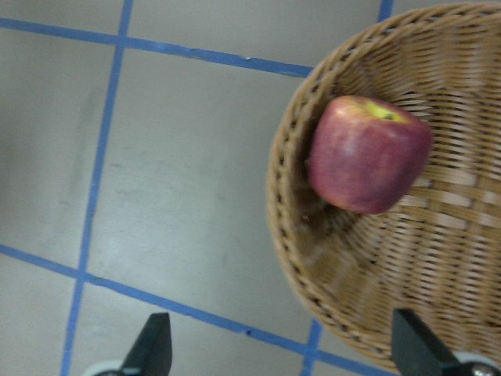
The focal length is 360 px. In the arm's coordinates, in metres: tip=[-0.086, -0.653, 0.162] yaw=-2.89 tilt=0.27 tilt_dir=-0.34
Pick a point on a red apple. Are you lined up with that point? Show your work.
Red apple: pixel (371, 148)
Where the gripper would land: (299, 278)
Gap right in the image: about 0.048 m
Gap up in the image: about 0.083 m
Image right, in the arm's axes = (cos(yaw), sin(yaw)) = (cos(-2.89), sin(-2.89)) = (-0.969, -0.249)
Image up, in the arm's axes = (-sin(yaw), cos(yaw)) = (0.249, -0.969)
Move = gap right * image right + gap up * image up = 0.048 * (-0.969, -0.249) + 0.083 * (0.249, -0.969) = (-0.026, -0.092) m
Goal = tip + move = (-0.086, -0.653) + (-0.026, -0.092) = (-0.112, -0.745) m
Distance to move = sqrt((-0.026)^2 + (-0.092)^2) = 0.096 m
Lined up (within 0.02 m)? 0.096 >= 0.02, so no
